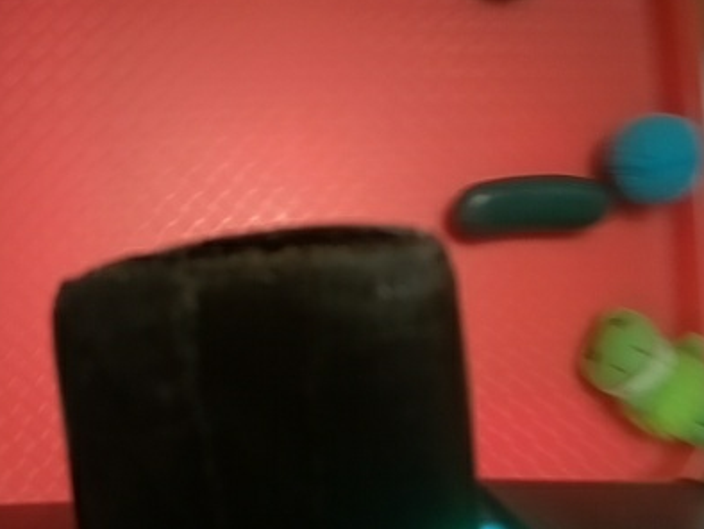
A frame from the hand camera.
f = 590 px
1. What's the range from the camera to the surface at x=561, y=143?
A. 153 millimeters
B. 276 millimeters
B
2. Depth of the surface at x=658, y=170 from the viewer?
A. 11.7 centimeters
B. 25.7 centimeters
B
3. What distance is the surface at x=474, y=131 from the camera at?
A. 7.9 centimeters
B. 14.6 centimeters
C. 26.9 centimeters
C
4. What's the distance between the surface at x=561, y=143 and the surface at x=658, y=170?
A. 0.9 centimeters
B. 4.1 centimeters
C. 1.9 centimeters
B
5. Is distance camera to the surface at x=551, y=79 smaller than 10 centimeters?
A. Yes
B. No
B
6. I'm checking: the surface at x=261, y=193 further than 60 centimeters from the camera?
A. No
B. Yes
A
